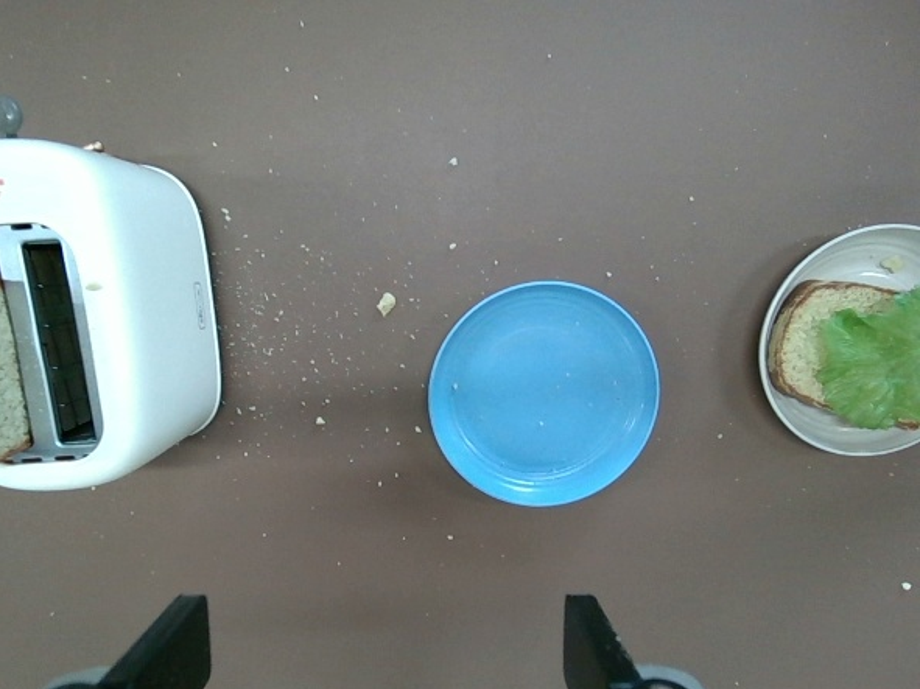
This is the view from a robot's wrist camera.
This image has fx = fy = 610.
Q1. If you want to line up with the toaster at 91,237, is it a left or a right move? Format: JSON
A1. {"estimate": "left"}

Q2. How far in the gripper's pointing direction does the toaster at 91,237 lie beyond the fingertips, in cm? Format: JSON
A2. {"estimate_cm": 20.7}

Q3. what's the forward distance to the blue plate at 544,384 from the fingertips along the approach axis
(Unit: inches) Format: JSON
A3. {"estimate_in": 14.6}

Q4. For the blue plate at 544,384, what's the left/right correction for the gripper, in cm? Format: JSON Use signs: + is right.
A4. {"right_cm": 11.2}

